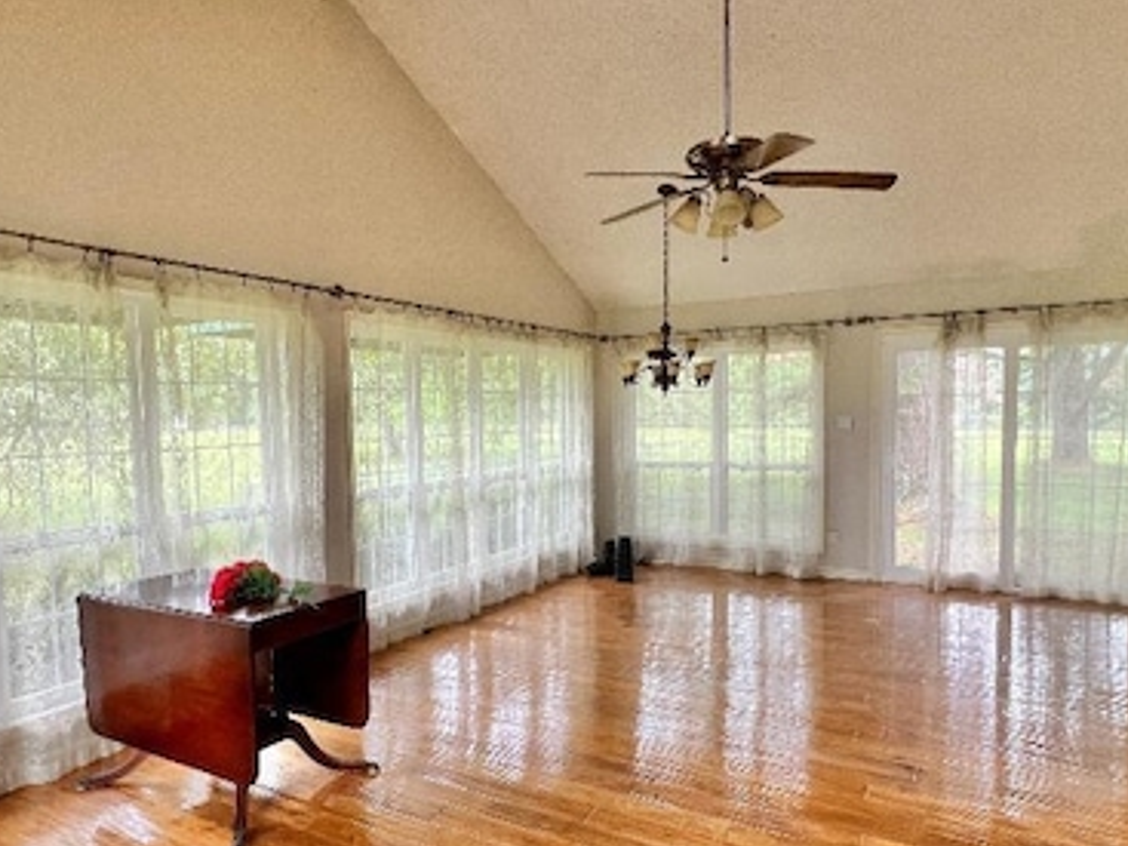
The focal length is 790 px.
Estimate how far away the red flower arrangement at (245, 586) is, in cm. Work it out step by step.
Edge pixels: (207, 592), (284, 581)
Physical span ≈ 26.6 cm
Span in the image = √((284 − 207)² + (592 − 581)²) = 78 px
Depth = focal length × physical span / span in the image = 790 × 26.6 / 78 = 269.4 cm
